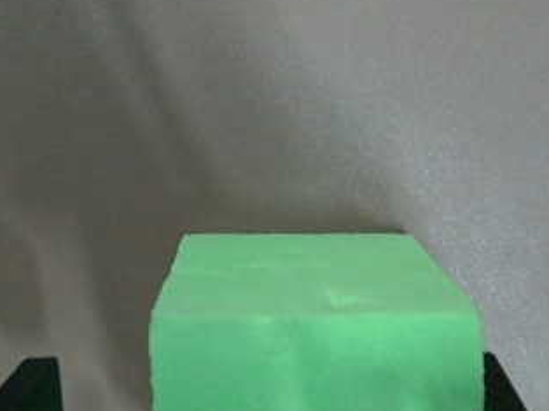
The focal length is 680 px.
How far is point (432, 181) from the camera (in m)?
0.179
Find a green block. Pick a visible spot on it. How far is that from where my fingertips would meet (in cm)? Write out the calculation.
Where the fingertips would meet: pixel (261, 362), depth ~ 16.4 cm
Green block: pixel (315, 359), depth ~ 11.7 cm
Forward = object depth - fingertip depth = 11.7 - 16.4 = -4.7 cm
Right of the fingertips ~ 1.2 cm
Down from the fingertips ~ -1.8 cm
Straight-line distance = sqrt(forward**2 + right**2 + down**2) = sqrt((-4.7)**2 + 1.2**2 + (-1.8)**2) = 5.2 cm
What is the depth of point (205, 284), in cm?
13.5
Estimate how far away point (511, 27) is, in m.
0.179
